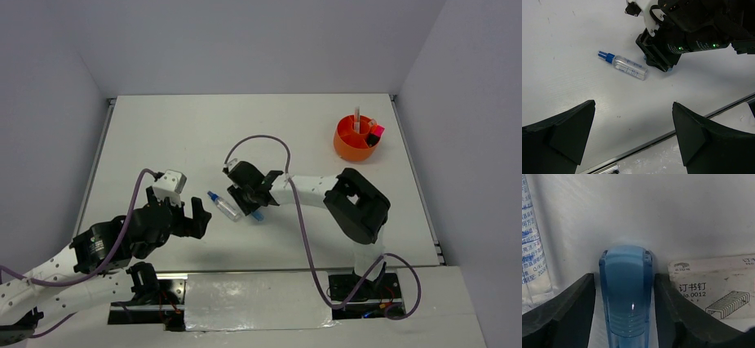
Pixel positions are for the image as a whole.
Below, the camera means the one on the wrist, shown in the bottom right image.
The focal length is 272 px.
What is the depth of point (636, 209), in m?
0.134
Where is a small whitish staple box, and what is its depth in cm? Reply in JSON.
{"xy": [728, 287], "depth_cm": 13.1}
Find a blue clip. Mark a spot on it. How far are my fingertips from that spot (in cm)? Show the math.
Where the fingertips would meet: pixel (623, 280), depth: about 14.9 cm
Blue clip: pixel (625, 313), depth: about 14.0 cm
Forward = object depth - fingertip depth = 14.0 - 14.9 = -0.9 cm
Right of the fingertips: about 0.1 cm
Down from the fingertips: about 1.6 cm
Distance = sqrt(forward^2 + right^2 + down^2) = sqrt((-0.9)^2 + 0.1^2 + 1.6^2) = 1.8 cm
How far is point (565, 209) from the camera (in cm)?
13.5
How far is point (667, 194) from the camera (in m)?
0.132
